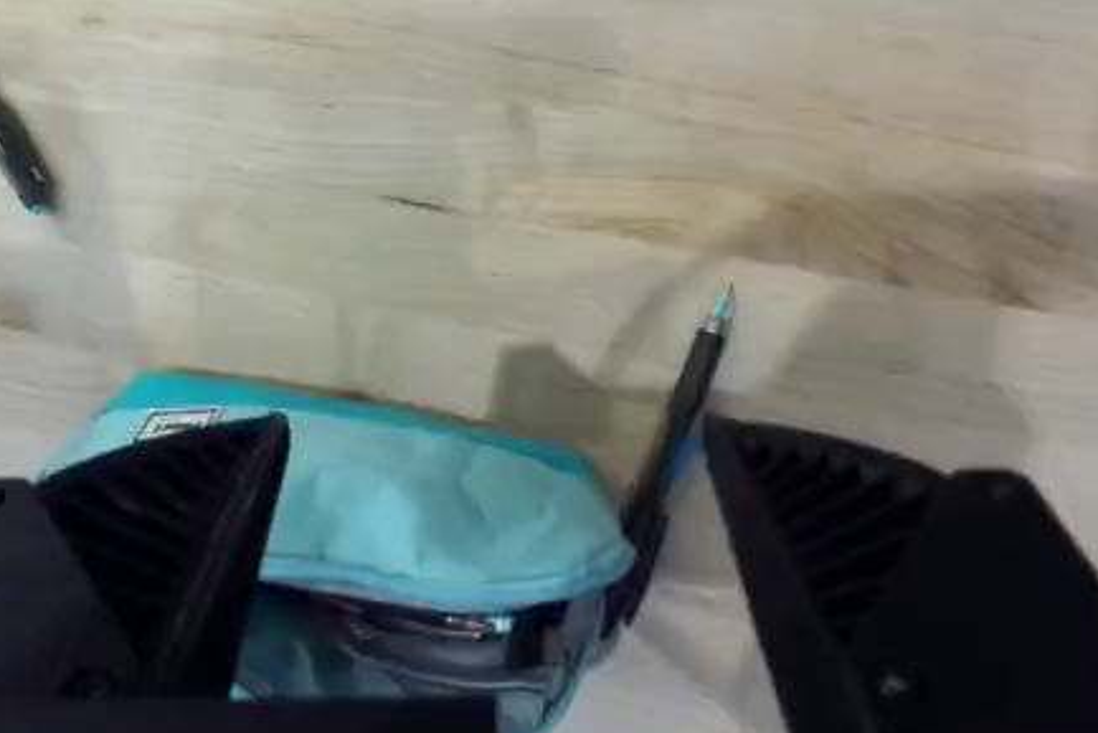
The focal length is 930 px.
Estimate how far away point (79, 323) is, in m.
0.43
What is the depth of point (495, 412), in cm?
37.8
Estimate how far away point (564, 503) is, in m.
0.33
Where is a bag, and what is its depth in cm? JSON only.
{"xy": [452, 554], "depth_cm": 30.4}
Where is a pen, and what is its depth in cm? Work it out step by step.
Pixel: (642, 516)
Edge pixels: (610, 622), (710, 311)
Span in the image = sqrt((710 - 610)^2 + (622 - 311)^2) = 327 px
Real span ≈ 12.7 cm
Distance from the camera = focal length * real span / span in the image = 930 * 12.7 / 327 = 36.1 cm
